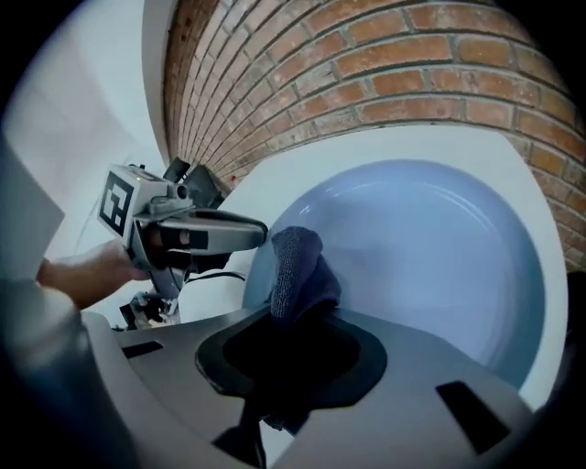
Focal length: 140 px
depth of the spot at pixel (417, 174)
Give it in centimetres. 10.6
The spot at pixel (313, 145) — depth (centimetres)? 37.8
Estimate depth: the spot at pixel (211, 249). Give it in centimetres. 13.0
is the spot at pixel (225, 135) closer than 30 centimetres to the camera no
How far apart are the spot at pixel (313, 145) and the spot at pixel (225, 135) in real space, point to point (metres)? 0.495
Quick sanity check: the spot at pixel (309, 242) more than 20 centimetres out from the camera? no
